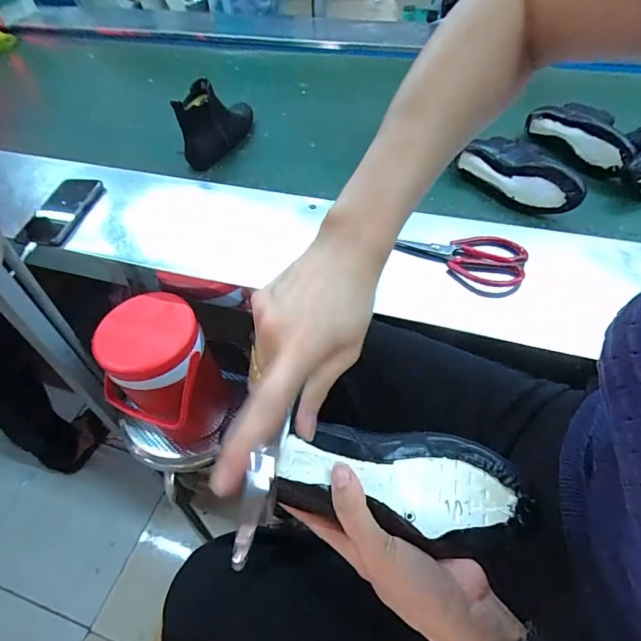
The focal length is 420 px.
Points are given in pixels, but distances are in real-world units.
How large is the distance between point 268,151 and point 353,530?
82.1 centimetres

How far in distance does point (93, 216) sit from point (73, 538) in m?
0.888

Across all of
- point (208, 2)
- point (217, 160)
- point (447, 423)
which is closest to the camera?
point (447, 423)

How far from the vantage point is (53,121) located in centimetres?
116.1

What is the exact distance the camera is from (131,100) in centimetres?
119.8

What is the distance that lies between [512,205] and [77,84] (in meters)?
1.326

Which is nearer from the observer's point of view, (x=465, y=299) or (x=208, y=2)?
(x=465, y=299)

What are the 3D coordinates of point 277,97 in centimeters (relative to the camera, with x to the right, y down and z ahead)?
(-11.0, -57.4, 107.5)

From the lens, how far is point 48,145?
1.100 meters

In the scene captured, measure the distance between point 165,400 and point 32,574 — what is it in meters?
0.798

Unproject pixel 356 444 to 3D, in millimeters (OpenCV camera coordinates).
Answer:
(27, 94, 315)

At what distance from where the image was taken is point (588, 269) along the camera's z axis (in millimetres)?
645

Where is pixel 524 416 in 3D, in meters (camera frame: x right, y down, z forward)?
(0.220, 0.103, 0.449)

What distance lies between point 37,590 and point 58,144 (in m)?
1.144

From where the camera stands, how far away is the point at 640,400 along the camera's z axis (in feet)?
0.605

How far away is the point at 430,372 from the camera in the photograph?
1.616 ft

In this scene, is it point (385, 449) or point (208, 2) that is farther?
point (208, 2)

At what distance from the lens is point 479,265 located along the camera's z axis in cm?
59.3

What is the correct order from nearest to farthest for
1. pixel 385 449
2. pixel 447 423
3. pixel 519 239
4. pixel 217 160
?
pixel 385 449
pixel 447 423
pixel 519 239
pixel 217 160

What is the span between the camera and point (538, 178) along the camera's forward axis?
679 millimetres

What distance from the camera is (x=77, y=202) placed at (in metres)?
0.731

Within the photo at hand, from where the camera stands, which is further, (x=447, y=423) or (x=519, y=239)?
(x=519, y=239)

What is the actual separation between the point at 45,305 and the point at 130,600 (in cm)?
80.0
